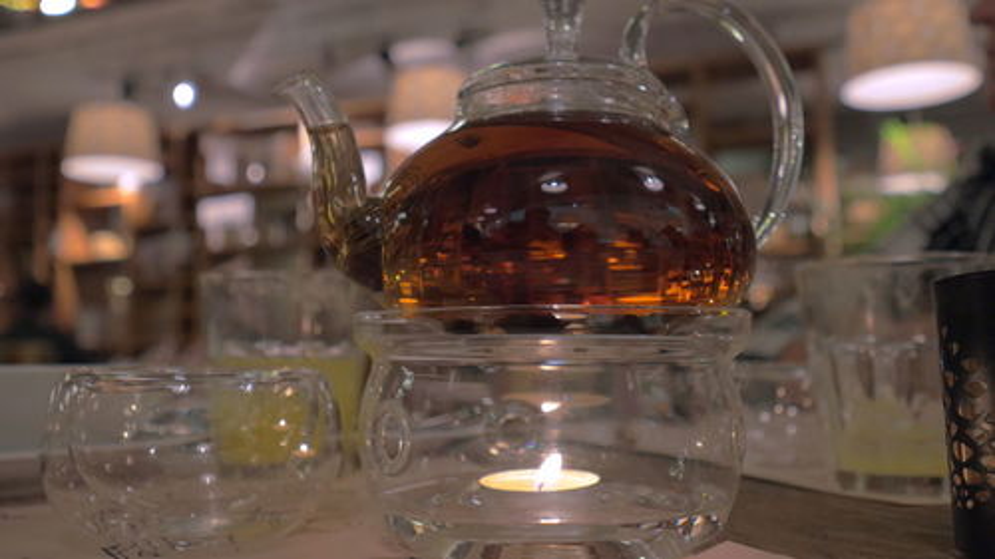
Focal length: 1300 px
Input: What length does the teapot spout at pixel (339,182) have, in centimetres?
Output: 7.1 centimetres
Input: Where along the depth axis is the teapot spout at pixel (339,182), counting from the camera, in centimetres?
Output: 41.2 centimetres
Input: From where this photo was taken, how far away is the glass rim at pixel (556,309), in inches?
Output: 13.5 inches
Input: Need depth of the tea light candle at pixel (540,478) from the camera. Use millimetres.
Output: 395 millimetres
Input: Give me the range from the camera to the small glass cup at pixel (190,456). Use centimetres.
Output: 39.5 centimetres
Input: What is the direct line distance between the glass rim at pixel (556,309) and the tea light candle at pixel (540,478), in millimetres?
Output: 73 millimetres
